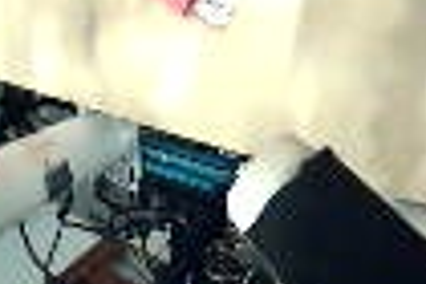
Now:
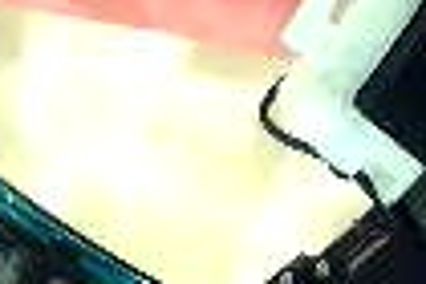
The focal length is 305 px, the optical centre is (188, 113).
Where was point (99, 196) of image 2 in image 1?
[280, 114]
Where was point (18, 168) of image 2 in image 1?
[184, 115]
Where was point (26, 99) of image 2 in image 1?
[184, 44]
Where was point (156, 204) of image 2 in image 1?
[342, 104]
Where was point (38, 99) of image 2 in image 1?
[198, 40]
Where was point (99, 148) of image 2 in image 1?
[274, 66]
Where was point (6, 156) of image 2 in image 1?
[168, 108]
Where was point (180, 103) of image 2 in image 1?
[349, 0]
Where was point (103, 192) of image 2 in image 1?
[285, 109]
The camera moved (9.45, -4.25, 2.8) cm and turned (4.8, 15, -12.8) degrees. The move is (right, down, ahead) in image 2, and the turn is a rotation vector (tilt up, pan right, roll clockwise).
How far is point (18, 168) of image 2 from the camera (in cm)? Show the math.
Match in image 1: (184, 115)
Lens distortion: too large to triangulate
Depth: about 32.3 cm
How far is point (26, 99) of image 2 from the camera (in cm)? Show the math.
Match in image 1: (184, 44)
Lens distortion: too large to triangulate
Depth: about 30.1 cm
